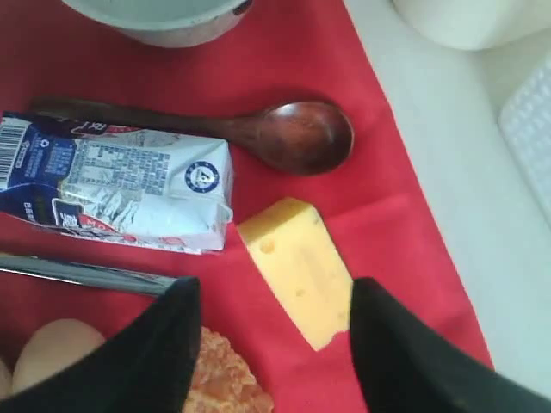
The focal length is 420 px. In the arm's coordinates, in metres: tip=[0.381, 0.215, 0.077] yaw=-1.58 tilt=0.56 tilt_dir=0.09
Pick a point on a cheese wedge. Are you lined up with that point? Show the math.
Cheese wedge: pixel (297, 267)
Going straight down, the gripper lands at: (282, 297)
Gap right in the image ≈ 0.006 m
Gap up in the image ≈ 0.013 m
Image right, in the arm's axes = (cos(yaw), sin(yaw)) = (cos(-1.58), sin(-1.58)) = (-0.009, -1.000)
Image up, in the arm's axes = (-sin(yaw), cos(yaw)) = (1.000, -0.009)
Move = gap right × image right + gap up × image up = 0.006 × (-0.009, -1.000) + 0.013 × (1.000, -0.009) = (0.013, -0.006) m
Target = tip + move = (0.381, 0.215) + (0.013, -0.006) = (0.394, 0.209) m
Length of the move = √(0.013² + (-0.006)²) = 0.014 m
Lined up (within 0.02 m)? 0.014 < 0.02, so yes
